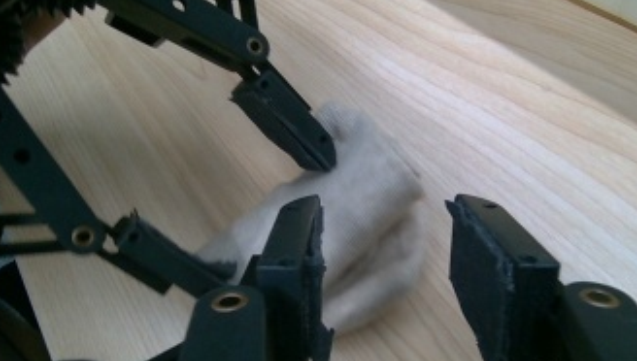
sensor-to-sock at column 368, row 208 distance (cm): 11.5
range to point column 620, row 4 (cm): 17.7
front-most of point column 377, row 105, point column 414, row 309: point column 414, row 309
point column 422, row 45 observed depth (cm): 20.8
d(point column 152, row 319, the sock at column 368, row 208) (cm): 11.2
point column 152, row 319 observed depth (cm): 17.5
point column 601, row 101 depth value (cm): 16.9
